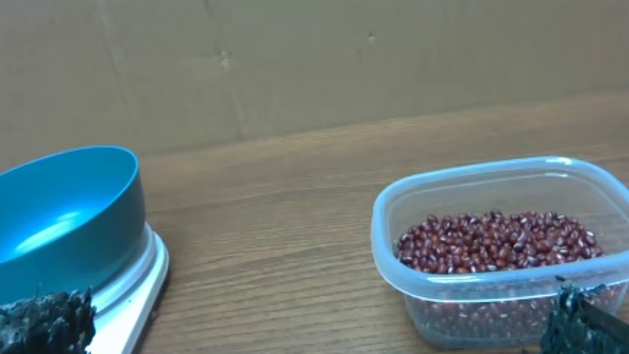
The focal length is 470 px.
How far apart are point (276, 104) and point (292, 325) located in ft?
1.14

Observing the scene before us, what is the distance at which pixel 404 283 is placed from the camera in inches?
10.21

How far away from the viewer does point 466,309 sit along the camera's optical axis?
0.26 meters

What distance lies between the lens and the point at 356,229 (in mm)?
426

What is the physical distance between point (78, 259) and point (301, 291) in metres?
0.16

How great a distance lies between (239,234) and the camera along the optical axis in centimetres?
45.1

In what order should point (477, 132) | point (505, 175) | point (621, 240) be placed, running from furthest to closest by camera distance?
1. point (477, 132)
2. point (505, 175)
3. point (621, 240)

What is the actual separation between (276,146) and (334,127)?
0.08 meters

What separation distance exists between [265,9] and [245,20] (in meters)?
0.03

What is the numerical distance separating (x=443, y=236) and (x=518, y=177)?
69mm

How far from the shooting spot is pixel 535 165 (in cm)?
32.7

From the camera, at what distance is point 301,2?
0.56m

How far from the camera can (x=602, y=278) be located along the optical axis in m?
0.24

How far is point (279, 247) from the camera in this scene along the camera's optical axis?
16.59 inches

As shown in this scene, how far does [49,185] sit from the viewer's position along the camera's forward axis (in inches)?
16.98

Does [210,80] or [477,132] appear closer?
[477,132]

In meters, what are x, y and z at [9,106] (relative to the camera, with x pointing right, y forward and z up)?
(-0.426, 0.651, 0.099)

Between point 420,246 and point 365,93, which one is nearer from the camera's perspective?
point 420,246

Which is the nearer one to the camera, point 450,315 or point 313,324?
point 450,315

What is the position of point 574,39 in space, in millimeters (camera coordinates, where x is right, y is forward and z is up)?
(317, 554, 167)

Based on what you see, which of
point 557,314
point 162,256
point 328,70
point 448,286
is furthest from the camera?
point 328,70

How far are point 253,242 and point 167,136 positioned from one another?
29.0 cm

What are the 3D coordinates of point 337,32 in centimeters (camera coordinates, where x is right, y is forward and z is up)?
(2.9, 57.1, 17.9)
